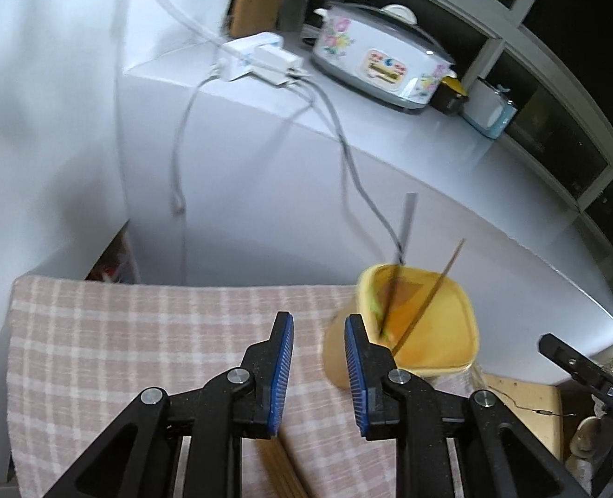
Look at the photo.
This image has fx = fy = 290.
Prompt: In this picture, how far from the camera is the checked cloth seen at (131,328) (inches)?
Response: 10.9 in

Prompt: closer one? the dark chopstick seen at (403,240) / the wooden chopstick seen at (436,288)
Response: the wooden chopstick

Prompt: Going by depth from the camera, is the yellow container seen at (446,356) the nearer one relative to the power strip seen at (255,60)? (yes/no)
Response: yes

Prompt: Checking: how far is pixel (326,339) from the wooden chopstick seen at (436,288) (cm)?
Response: 15.0 cm

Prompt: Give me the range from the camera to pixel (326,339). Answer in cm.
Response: 34.9 cm

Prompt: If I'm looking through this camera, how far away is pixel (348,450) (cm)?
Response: 27.4 cm

